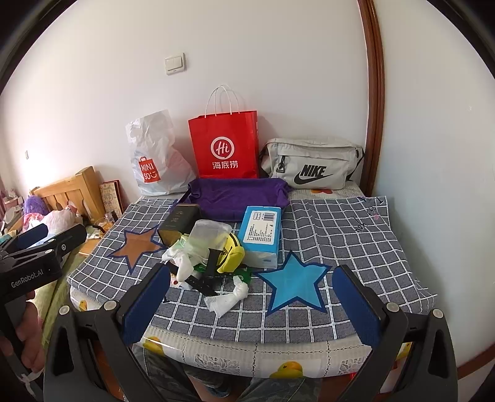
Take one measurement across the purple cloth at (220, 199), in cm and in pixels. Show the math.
Actual size ≈ 34.0 cm
Edges: (184, 200), (288, 199)
Size in the image = √((288 − 184)² + (200 − 199)²) = 104 px
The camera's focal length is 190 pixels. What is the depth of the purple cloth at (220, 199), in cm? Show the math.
Depth = focal length × actual size ÷ size in the image = 190 × 34.0 ÷ 104 = 62.1 cm
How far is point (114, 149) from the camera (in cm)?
77.3
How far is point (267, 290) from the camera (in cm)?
35.3
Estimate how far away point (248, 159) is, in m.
0.660
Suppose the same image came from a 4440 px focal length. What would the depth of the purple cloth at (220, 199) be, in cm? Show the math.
Depth = focal length × actual size ÷ size in the image = 4440 × 34.0 ÷ 104 = 1451.5 cm
